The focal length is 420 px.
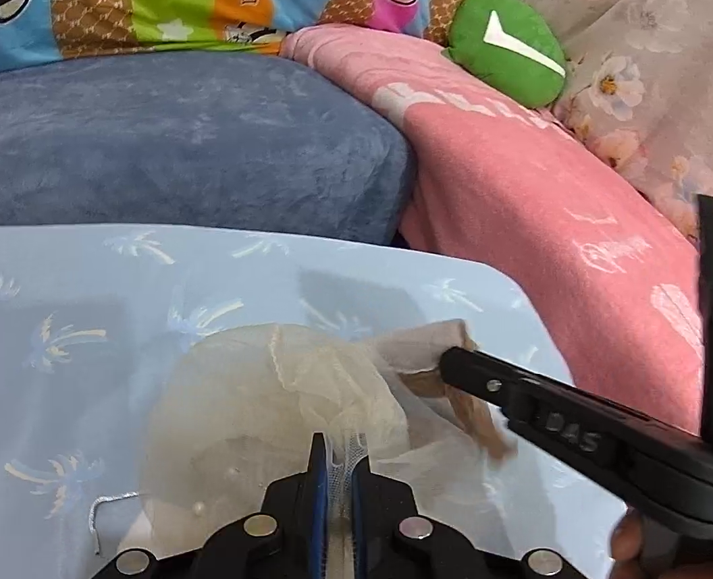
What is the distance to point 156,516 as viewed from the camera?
5.11 inches

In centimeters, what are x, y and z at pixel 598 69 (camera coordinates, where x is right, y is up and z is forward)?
(64.6, 61.2, 86.5)

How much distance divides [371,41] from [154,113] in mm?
531

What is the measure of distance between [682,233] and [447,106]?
2.359 feet

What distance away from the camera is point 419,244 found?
67.3cm

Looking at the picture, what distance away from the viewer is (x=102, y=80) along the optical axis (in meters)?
0.492

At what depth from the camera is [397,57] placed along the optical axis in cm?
76.5

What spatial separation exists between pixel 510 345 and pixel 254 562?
1.035 feet

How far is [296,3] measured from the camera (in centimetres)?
69.9

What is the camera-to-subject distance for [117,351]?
216 millimetres

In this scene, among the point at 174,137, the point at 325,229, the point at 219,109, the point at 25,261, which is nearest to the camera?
the point at 25,261

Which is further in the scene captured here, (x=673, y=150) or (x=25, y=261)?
(x=673, y=150)

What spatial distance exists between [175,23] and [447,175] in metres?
0.554

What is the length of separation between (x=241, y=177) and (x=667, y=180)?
100.0 cm

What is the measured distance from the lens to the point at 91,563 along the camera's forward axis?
0.132 meters

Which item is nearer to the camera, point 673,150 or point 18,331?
point 18,331

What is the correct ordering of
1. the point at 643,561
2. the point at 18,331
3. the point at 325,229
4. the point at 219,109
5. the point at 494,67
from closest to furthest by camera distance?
the point at 643,561, the point at 18,331, the point at 219,109, the point at 325,229, the point at 494,67

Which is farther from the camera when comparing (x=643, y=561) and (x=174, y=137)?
(x=174, y=137)

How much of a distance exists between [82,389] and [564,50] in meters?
1.314

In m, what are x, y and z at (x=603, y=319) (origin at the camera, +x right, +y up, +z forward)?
(0.282, -0.026, 0.413)

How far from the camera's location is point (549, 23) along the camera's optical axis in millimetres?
926

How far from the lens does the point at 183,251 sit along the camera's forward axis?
0.946ft

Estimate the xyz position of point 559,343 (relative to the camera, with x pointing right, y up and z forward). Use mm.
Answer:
(249, -61, 464)
